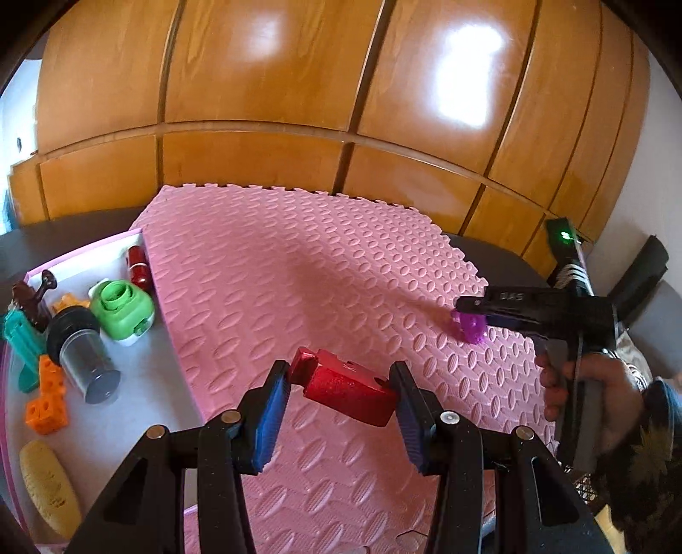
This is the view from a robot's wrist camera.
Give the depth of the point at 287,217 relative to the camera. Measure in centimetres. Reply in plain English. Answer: In camera coordinates, the point at 287,217 has a depth of 39.8 cm.
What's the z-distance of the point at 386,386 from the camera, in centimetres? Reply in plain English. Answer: The depth of the point at 386,386 is 10.5 cm.
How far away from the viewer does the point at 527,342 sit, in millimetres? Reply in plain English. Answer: Looking through the camera, the point at 527,342 is about 315 mm away.
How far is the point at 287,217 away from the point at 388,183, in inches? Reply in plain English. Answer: The distance separating the point at 287,217 and the point at 388,183 is roughly 10.7 in.
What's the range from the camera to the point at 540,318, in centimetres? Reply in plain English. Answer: Relative to the camera, the point at 540,318 sits at a depth of 16.7 cm.
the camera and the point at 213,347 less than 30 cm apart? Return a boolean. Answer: true
